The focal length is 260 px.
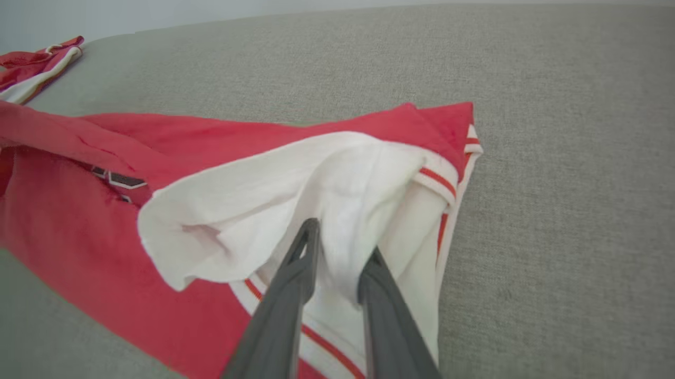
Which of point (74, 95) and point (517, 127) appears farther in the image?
point (74, 95)

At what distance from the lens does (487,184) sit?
14.7cm

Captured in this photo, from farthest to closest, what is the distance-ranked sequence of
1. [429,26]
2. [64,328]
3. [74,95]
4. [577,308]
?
1. [74,95]
2. [429,26]
3. [64,328]
4. [577,308]

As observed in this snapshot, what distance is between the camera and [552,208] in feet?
0.44

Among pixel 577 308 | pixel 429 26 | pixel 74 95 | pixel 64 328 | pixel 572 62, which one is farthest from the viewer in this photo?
pixel 74 95

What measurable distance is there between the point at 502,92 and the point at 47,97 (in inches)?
21.56

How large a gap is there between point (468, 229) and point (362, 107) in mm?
112

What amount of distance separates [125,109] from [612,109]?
0.41 m

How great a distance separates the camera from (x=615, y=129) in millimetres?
153

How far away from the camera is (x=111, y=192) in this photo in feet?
0.62

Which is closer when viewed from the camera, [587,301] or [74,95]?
[587,301]

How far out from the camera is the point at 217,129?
0.20m

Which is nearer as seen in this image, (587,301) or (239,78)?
(587,301)

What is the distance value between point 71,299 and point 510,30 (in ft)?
1.31

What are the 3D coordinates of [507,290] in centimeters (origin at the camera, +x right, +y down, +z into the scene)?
(8.3, 4.9, 12.1)

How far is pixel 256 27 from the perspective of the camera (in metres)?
0.32

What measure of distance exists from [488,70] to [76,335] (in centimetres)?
34.4

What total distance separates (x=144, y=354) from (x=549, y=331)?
20.7 centimetres

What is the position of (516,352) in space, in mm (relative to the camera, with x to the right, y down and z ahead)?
(80, 73, 111)

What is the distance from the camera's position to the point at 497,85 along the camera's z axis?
0.610 ft

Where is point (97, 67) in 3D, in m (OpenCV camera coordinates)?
(-0.335, -0.174, 0.352)

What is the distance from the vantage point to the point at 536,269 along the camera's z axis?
12.3 cm

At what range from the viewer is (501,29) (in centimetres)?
22.7
